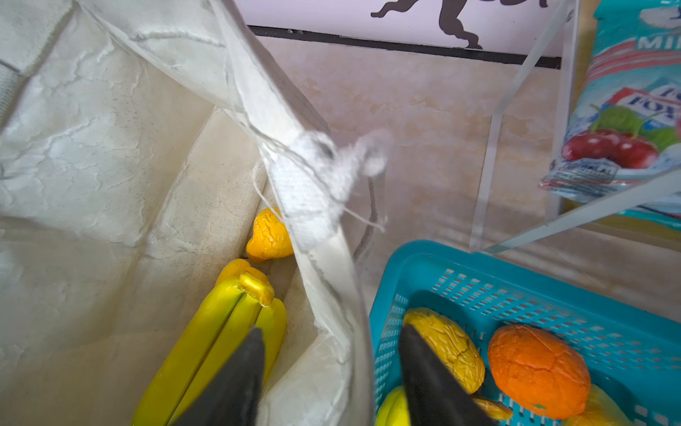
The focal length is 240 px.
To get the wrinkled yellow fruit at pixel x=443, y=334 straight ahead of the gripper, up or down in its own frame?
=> Down
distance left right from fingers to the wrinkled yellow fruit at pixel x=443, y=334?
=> Right by 11.1 cm
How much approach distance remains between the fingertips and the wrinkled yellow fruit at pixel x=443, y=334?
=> 8.9 cm
